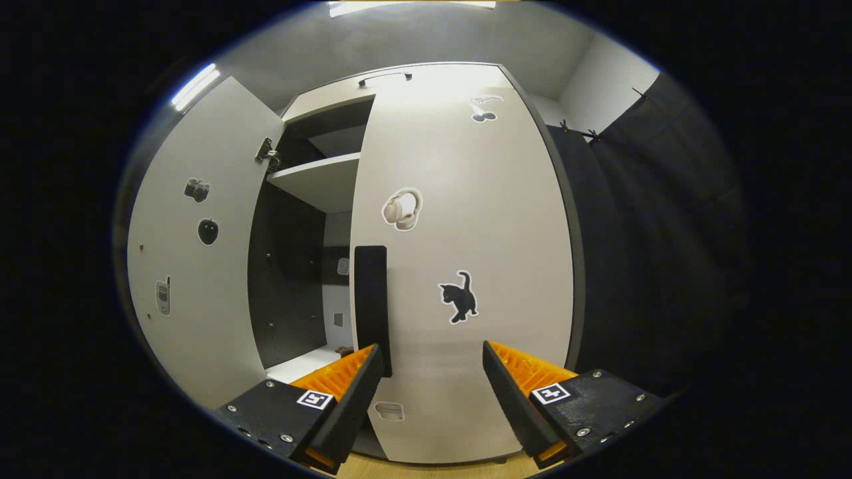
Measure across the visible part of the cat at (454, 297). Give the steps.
Physical span ≈ 3.6 cm
Edge pixels: (440, 301), (474, 293)
Apparent span = √((474 - 440)² + (301 - 293)²) = 35 px
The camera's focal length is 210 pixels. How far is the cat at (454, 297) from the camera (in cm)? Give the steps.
Distance = focal length · physical span / apparent span = 210 · 3.6 / 35 = 21.6 cm
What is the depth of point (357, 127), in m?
0.40
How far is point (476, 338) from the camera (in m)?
0.20
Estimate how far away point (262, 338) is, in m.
0.28
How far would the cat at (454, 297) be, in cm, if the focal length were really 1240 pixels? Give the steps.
Distance = focal length · physical span / apparent span = 1240 · 3.6 / 35 = 127.5 cm
